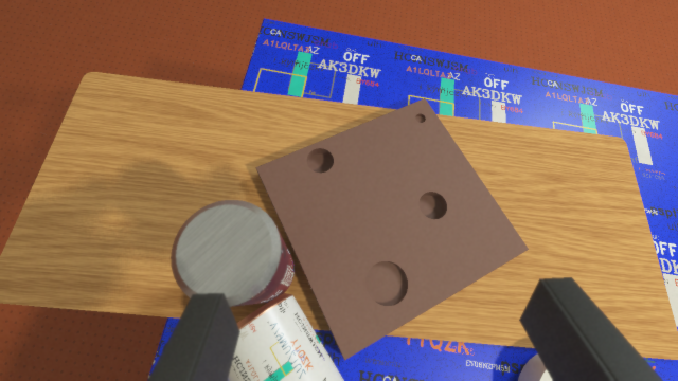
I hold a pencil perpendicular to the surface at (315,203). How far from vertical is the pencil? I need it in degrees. 0°
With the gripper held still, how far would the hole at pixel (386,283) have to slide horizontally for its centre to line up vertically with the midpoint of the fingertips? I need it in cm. 4.4 centimeters
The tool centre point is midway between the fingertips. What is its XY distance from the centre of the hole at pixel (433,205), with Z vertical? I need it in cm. 12.5 centimeters
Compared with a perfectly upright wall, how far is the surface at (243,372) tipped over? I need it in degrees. 61°
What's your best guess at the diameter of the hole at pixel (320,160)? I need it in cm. 2.6 centimeters
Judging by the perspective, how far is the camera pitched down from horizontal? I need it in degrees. 70°
